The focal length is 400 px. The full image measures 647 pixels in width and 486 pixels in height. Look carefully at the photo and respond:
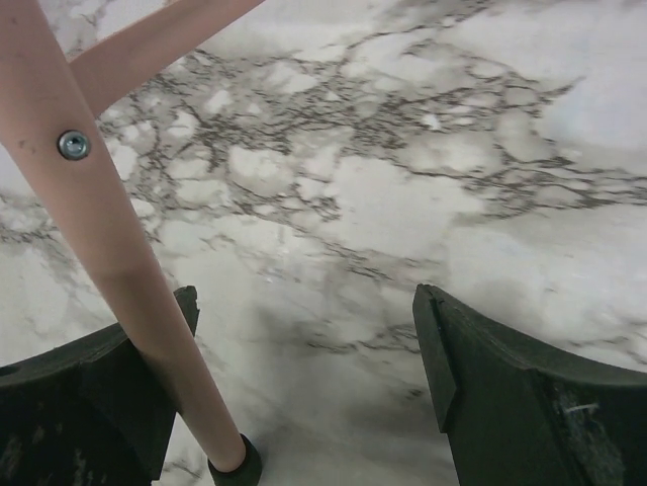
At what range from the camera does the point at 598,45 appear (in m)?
0.15

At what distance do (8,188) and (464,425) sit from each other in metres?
0.30

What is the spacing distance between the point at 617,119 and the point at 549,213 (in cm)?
4.2

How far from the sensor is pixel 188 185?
20.7 cm

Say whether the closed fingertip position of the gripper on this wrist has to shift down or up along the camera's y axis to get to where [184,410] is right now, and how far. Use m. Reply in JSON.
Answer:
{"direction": "down", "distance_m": 0.027}

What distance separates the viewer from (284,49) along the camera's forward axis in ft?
0.66

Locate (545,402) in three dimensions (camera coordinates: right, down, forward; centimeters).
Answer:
(3.7, 2.6, 6.6)

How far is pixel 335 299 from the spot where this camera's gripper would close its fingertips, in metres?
0.02

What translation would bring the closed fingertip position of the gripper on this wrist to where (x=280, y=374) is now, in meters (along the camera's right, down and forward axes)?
(-0.014, 0.037, 0.025)

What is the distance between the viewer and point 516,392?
7.6cm

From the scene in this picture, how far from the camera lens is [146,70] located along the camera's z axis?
0.08m

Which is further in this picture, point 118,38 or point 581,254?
point 581,254

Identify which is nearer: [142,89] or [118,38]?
[118,38]

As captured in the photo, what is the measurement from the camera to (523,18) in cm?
16.4

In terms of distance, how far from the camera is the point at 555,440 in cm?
6.3

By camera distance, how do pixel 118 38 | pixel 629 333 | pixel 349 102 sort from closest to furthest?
1. pixel 118 38
2. pixel 629 333
3. pixel 349 102

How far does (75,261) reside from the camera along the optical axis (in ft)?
0.74

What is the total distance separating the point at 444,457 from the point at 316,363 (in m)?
0.06

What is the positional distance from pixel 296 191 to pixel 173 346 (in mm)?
104

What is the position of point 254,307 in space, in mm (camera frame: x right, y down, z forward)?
(-33, 28, 183)

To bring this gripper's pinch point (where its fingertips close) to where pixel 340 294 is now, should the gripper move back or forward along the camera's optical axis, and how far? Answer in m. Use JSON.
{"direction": "forward", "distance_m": 0.022}

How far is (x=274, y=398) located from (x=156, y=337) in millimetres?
94

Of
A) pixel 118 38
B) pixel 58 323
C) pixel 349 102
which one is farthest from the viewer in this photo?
pixel 58 323

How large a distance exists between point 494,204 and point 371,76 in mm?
81

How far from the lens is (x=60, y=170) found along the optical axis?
0.06 metres

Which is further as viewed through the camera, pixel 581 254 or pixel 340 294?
pixel 340 294

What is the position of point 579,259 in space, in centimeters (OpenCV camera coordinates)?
(9.2, 0.5, 14.3)
